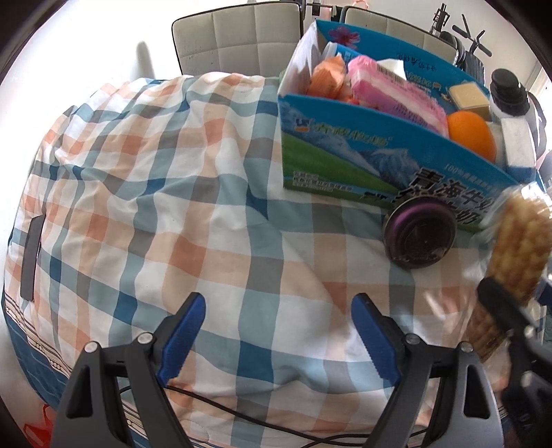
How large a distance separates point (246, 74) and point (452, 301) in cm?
73.9

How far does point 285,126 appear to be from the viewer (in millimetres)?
126

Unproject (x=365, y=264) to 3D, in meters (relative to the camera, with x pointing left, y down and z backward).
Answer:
(-0.078, 0.025, -0.175)

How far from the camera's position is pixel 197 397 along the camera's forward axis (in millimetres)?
139

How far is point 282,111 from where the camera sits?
114mm

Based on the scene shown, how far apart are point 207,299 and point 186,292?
1.9 cm

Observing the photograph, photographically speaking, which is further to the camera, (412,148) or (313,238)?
(313,238)

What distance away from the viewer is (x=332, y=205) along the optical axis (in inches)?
7.57

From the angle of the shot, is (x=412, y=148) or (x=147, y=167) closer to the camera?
(x=412, y=148)

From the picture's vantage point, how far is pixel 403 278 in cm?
16.9

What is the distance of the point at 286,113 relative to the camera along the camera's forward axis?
0.115 meters

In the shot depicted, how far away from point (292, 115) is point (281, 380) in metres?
0.179

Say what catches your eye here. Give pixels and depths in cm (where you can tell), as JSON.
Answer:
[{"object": "black-capped bottle", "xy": [509, 92]}, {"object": "black cable", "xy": [241, 416]}, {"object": "purple round lid", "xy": [419, 237], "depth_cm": 14.9}, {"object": "checked cloth", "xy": [155, 192], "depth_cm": 19.6}, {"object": "corn cob", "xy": [518, 248]}, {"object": "blue carton box", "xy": [362, 161], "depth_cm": 14.0}]

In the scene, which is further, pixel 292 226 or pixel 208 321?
pixel 292 226

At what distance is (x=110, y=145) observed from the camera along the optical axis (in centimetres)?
21.3

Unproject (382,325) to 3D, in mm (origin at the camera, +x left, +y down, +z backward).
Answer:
(-45, 39, -78)

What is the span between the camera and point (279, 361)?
0.133 m

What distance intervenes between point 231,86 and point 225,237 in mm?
237
